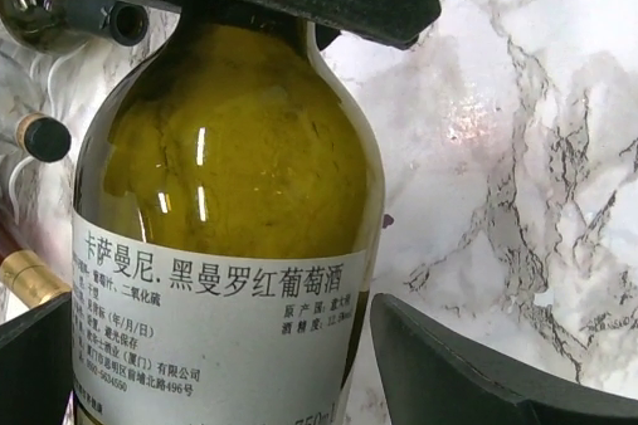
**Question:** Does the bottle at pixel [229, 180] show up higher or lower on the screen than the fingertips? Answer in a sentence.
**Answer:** The bottle at pixel [229, 180] is higher in the shot.

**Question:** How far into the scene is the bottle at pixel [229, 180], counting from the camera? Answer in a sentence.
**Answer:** The distance from the camera to the bottle at pixel [229, 180] comes out to 9.2 cm.

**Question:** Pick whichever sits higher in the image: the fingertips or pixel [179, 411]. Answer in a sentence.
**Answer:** The fingertips are higher in the image.

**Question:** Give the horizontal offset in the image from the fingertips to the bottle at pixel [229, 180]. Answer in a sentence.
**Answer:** Laterally, the bottle at pixel [229, 180] lies away from the gripper tips by 0.3 cm right.

